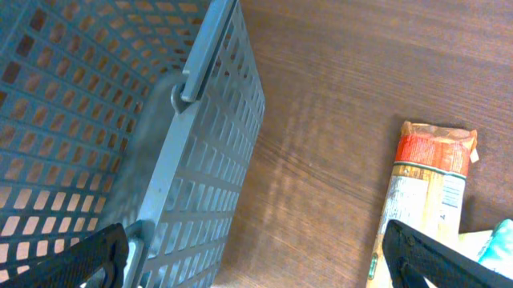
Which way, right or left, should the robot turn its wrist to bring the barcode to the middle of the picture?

right

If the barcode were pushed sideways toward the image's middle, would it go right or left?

left

